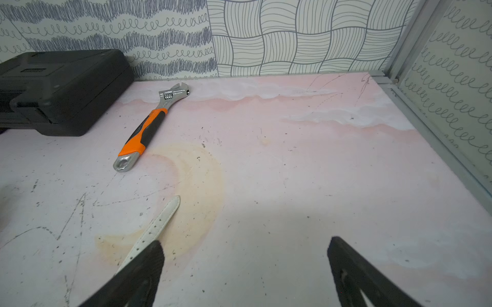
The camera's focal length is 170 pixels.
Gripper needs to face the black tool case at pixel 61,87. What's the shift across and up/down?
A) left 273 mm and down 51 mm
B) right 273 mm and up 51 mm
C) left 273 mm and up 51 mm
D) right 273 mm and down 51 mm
C
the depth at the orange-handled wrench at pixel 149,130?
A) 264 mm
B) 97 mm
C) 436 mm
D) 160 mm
A
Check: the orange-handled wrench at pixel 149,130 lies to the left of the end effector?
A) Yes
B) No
A
